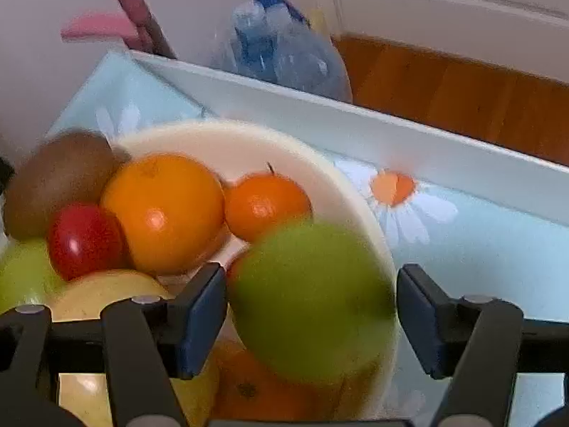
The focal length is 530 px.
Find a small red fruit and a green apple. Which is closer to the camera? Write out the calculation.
Small red fruit: at (84, 239), depth ≈ 19.0 cm
Green apple: at (313, 297), depth ≈ 12.9 cm
Comparison: 12.9 < 19.0
Closer: green apple
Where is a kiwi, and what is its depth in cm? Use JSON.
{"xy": [68, 169], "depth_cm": 21.8}
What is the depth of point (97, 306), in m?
0.153
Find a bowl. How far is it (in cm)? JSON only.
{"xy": [238, 150], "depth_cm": 25.3}
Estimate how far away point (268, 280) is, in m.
0.133
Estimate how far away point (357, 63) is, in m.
1.407
